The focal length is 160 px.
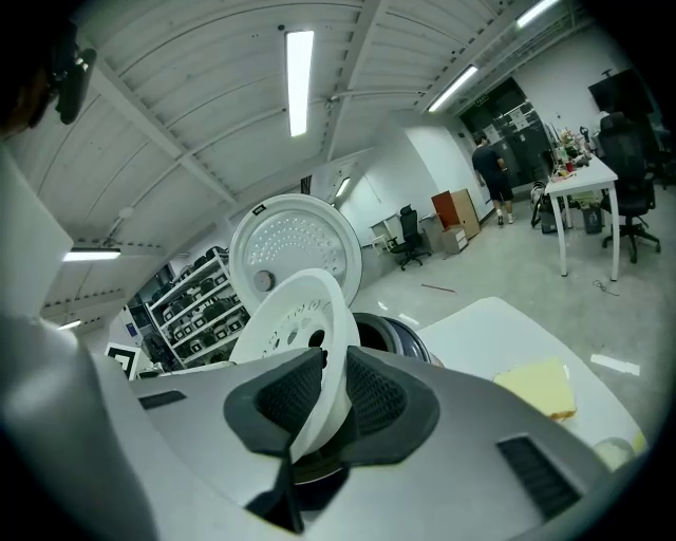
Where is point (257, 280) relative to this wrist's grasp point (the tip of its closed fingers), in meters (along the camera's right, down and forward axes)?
(-0.151, -0.026, 0.197)

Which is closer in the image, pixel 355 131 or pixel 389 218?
pixel 355 131

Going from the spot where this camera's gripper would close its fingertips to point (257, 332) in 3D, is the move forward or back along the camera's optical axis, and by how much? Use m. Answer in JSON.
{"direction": "forward", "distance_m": 0.090}

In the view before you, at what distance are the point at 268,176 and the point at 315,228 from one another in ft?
10.477

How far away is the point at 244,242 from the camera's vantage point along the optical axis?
11.74 inches

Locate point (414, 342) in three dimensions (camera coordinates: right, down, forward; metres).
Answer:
(0.087, 0.083, 0.155)

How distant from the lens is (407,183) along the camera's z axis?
2892mm

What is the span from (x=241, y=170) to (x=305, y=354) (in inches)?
117.45

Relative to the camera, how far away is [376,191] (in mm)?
3835

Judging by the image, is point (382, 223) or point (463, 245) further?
point (382, 223)

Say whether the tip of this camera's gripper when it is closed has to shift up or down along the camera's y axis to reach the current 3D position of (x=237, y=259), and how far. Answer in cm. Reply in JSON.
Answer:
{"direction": "up", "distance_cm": 6.9}

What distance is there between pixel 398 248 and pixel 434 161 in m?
1.816

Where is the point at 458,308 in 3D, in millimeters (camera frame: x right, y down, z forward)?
(1191, 396, 1287)

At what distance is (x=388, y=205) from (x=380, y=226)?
1.909 ft

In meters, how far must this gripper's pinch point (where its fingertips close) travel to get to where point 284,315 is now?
0.106

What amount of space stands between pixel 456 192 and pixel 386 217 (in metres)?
1.934

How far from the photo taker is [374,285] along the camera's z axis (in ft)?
9.742

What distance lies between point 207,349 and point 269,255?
3.294 m

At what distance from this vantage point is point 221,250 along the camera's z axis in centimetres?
240.1

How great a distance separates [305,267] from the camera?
0.986 ft

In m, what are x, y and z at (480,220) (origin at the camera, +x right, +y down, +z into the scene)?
(2.997, -0.967, 2.563)

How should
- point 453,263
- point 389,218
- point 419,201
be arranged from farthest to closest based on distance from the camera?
1. point 389,218
2. point 419,201
3. point 453,263

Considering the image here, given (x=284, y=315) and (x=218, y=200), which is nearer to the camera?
(x=284, y=315)

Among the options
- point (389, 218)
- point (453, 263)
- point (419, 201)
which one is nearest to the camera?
point (453, 263)

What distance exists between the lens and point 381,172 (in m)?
3.322

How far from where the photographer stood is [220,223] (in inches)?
101.48

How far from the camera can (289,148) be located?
7.414ft
